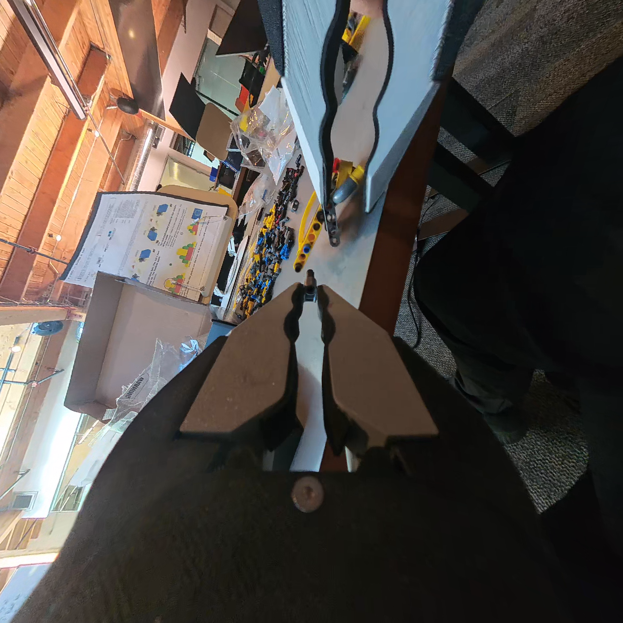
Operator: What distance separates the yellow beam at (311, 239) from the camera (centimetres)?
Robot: 19.0 cm.
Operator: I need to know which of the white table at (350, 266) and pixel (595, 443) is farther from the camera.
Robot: Pixel (595, 443).
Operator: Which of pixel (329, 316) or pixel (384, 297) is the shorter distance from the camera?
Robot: Pixel (329, 316).
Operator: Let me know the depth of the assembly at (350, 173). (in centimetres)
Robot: 16.4 cm.
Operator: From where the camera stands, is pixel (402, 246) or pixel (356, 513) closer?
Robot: Pixel (356, 513).
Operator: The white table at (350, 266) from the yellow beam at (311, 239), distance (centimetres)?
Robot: 3.5 cm.
